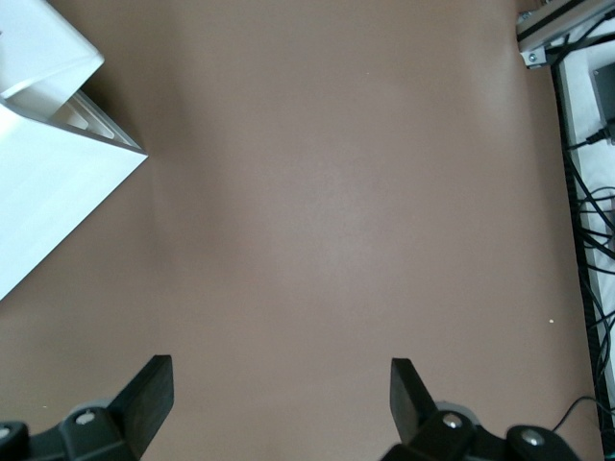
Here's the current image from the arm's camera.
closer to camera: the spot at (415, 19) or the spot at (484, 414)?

The spot at (415, 19).

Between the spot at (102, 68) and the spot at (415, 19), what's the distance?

17.4 inches.

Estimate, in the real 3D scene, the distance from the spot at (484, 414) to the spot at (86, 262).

26.3 inches.

